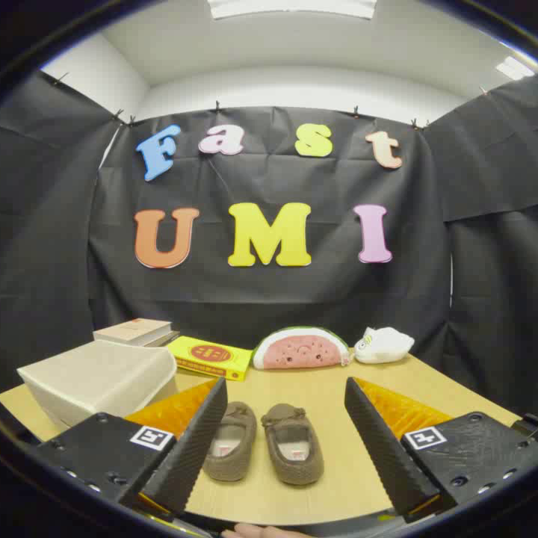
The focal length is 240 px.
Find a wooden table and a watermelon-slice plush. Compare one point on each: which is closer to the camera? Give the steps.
Wooden table: at (332, 388), depth ≈ 55.9 cm
Watermelon-slice plush: at (301, 347), depth ≈ 68.5 cm
Depths: 55.9 < 68.5
Answer: wooden table
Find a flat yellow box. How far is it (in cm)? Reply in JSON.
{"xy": [208, 356], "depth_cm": 63.7}
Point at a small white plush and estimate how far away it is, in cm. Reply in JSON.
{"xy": [382, 346], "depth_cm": 67.6}
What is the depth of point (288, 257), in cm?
103.2
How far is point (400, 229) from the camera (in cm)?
104.6
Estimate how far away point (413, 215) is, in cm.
104.9
